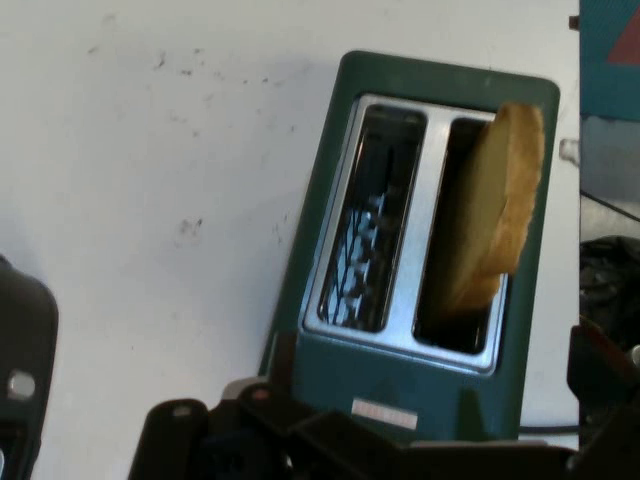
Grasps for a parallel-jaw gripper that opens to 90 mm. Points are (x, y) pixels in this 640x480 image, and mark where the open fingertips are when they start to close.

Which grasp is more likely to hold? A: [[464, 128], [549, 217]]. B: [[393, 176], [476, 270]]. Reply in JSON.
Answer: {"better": "A", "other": "finger_hits_object"}

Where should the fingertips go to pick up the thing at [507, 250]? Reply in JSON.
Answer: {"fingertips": [[459, 189], [548, 206]]}

